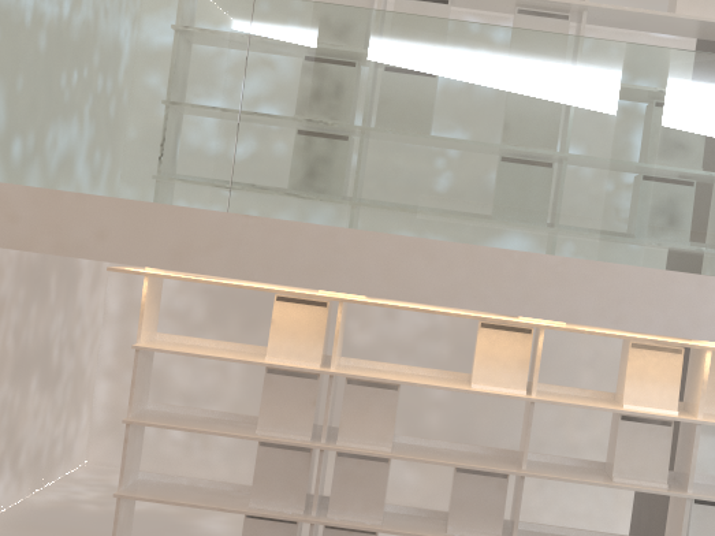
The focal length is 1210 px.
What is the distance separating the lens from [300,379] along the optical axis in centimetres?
545

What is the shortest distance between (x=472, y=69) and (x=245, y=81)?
79cm

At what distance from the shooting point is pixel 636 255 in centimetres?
417

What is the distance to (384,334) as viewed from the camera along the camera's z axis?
31.1ft

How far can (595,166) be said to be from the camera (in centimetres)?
418

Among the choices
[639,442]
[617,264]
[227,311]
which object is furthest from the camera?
[227,311]

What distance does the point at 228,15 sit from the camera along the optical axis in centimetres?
427

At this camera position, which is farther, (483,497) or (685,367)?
(685,367)

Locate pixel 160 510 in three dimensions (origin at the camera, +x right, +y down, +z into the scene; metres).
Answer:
(-1.35, 1.67, 8.41)

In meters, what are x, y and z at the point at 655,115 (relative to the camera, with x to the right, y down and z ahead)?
(1.03, -0.53, 4.16)

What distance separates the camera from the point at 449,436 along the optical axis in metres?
9.46

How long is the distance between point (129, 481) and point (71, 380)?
3621 millimetres

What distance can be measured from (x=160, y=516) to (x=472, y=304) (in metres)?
4.76

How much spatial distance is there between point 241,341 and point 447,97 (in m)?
5.62

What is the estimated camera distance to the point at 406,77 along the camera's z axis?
4.22m

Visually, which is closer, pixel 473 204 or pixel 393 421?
pixel 473 204

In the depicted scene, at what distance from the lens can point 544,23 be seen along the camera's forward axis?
5.35 meters

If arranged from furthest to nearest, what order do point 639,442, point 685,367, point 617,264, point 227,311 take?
point 227,311 → point 685,367 → point 639,442 → point 617,264

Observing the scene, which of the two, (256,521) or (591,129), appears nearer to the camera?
(591,129)

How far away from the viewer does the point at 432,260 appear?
411 centimetres

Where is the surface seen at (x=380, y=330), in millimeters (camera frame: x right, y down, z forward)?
(185, 488, 9494)

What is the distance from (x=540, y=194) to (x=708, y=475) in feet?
6.77

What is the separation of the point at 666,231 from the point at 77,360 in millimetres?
5916
